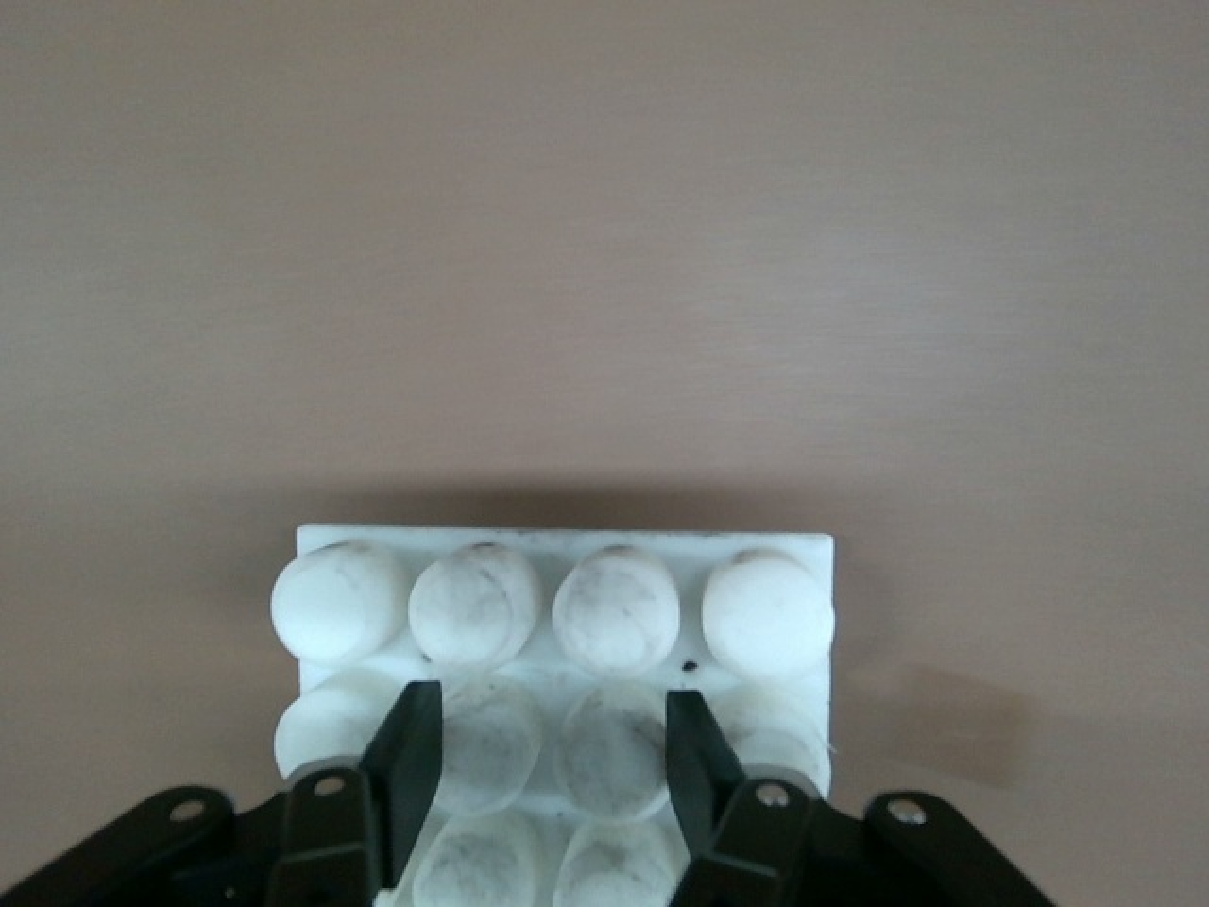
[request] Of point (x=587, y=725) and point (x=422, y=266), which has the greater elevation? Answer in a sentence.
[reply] The one that's higher is point (x=587, y=725).
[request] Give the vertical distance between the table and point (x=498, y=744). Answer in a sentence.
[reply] Relative to the table, the height of point (x=498, y=744) is 30 mm.
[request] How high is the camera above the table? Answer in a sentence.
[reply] The camera is 172 mm above the table.
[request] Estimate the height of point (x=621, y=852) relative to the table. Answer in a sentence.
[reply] Measured up from the table, point (x=621, y=852) is at 34 mm.
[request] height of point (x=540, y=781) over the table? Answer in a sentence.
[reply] Point (x=540, y=781) is 20 mm above the table.
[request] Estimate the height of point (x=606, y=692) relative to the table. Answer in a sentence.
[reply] Point (x=606, y=692) is 23 mm above the table.
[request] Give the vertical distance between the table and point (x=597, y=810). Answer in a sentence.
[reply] Point (x=597, y=810) is 31 mm above the table.
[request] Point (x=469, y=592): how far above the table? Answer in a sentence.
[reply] Measured up from the table, point (x=469, y=592) is at 31 mm.
